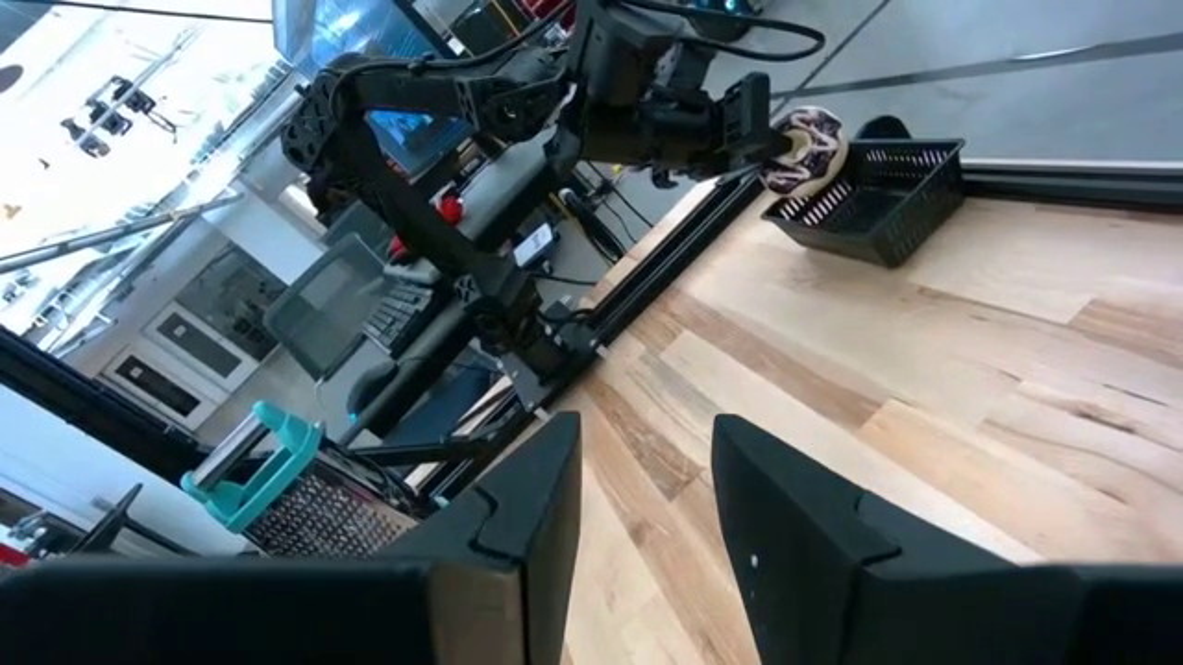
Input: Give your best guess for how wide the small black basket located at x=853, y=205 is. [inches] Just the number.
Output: 7
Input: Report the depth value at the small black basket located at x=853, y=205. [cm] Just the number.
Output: 60
